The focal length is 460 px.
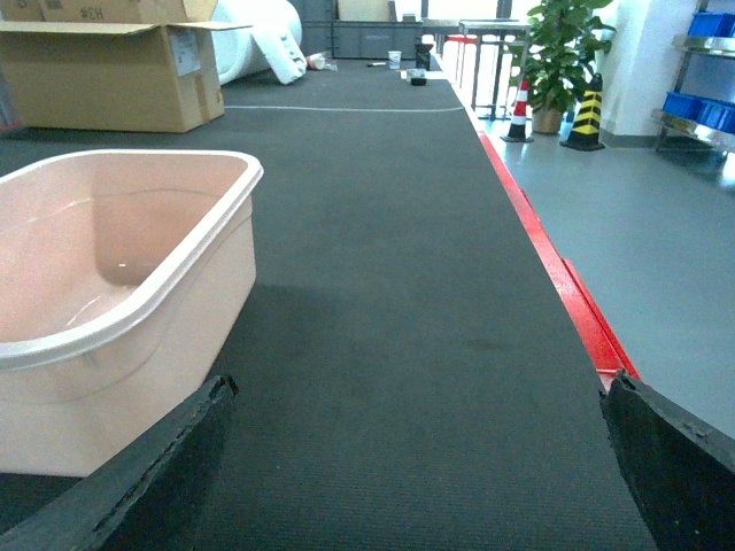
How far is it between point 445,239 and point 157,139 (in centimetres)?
84.7

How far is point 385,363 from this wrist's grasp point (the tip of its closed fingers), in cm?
33.3

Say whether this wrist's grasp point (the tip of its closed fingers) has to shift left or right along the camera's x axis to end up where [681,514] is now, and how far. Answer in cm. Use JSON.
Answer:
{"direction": "right", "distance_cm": 4.3}

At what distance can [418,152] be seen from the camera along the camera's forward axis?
41.44 inches

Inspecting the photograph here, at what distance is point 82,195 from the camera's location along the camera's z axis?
0.491 m

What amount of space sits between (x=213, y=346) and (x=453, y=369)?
8.53 inches

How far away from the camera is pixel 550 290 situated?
0.545m

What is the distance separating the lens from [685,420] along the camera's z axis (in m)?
0.080

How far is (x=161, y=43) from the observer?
1073 mm

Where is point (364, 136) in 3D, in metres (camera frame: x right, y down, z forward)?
(-0.029, -0.381, 1.177)

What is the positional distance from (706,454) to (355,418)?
321 millimetres

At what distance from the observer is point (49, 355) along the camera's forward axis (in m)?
0.218

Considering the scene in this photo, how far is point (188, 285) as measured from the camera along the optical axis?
0.331 m

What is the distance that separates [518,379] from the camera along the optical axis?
1.357 feet

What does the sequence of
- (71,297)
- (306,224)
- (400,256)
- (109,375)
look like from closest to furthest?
1. (109,375)
2. (71,297)
3. (400,256)
4. (306,224)

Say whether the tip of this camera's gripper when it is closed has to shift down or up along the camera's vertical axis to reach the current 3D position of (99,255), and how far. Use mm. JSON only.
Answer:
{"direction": "up", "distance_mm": 56}

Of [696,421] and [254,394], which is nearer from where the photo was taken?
[696,421]

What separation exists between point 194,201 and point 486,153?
28.90 inches

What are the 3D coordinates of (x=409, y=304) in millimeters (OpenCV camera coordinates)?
(38, 23, 518)

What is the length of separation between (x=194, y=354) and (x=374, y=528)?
0.615 ft

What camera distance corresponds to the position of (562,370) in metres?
0.425

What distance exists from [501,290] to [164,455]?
0.504 metres

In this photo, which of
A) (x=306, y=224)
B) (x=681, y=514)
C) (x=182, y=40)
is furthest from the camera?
(x=182, y=40)

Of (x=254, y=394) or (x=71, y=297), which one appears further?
(x=71, y=297)

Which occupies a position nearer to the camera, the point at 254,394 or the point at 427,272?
the point at 254,394

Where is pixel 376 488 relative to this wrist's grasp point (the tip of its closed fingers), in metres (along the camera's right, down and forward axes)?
(-0.009, 0.121, 0.222)

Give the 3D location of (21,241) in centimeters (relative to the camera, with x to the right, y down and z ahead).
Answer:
(-33.2, -4.0, 42.9)
